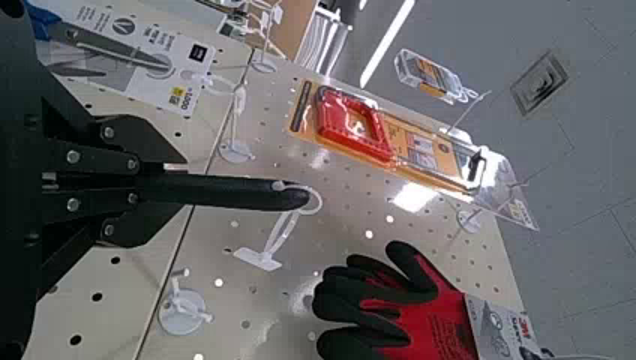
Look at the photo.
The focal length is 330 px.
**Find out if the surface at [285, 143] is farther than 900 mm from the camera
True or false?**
False

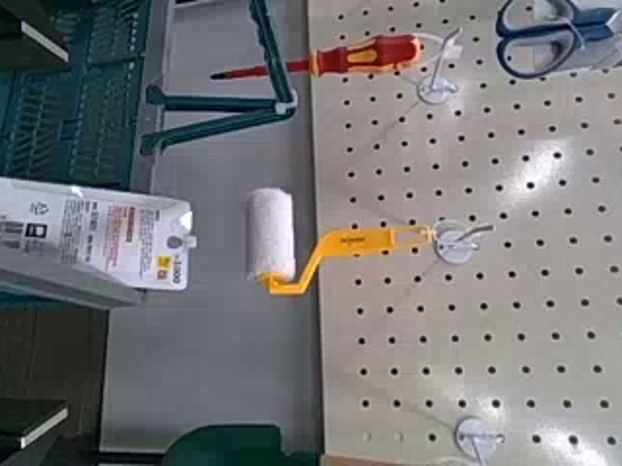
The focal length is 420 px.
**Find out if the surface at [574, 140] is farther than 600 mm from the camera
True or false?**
False

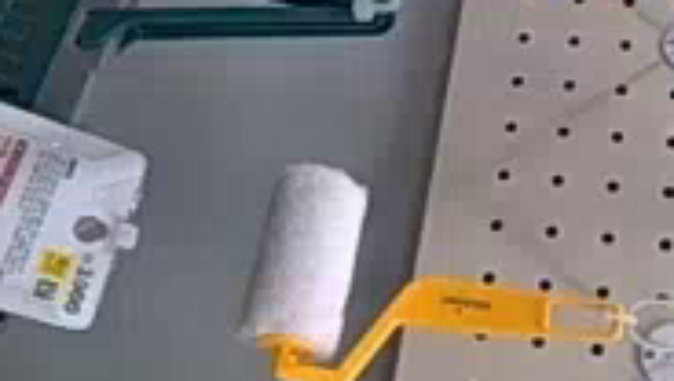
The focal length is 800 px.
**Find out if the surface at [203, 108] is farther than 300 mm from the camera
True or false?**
True

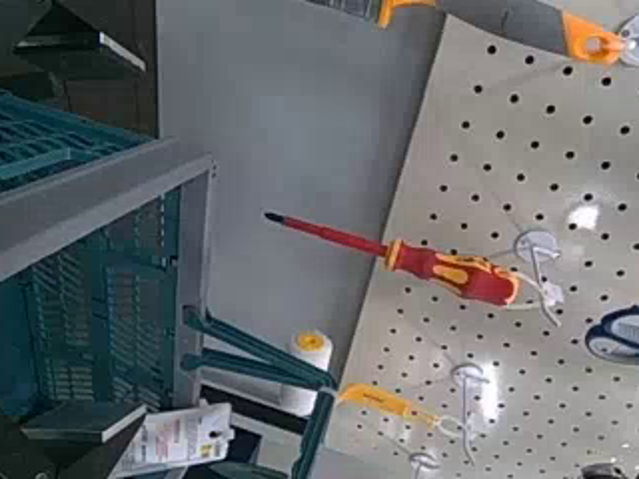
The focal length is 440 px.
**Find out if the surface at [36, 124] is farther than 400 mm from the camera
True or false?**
False

